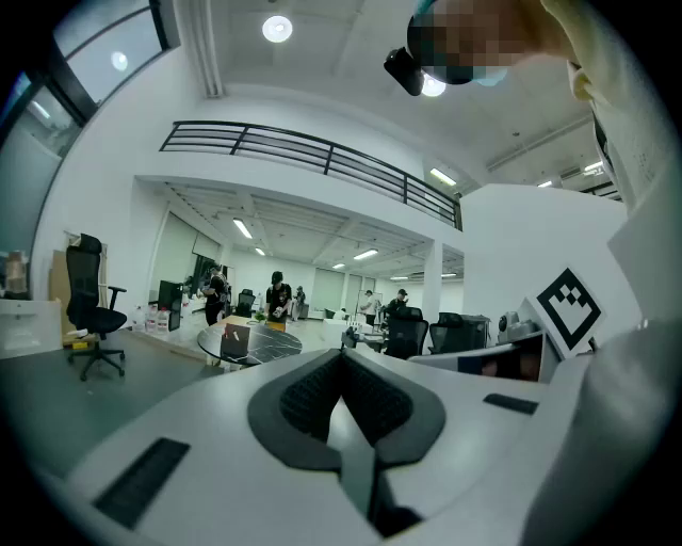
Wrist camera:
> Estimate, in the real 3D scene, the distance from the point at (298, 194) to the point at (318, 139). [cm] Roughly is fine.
approximately 140 centimetres
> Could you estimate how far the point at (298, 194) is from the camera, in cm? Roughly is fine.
approximately 218 centimetres
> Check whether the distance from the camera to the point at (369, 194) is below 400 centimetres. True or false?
true
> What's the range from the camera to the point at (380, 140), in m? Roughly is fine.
approximately 3.16 metres
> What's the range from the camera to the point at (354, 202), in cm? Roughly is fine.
approximately 243 centimetres
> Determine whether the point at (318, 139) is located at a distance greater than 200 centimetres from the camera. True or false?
true
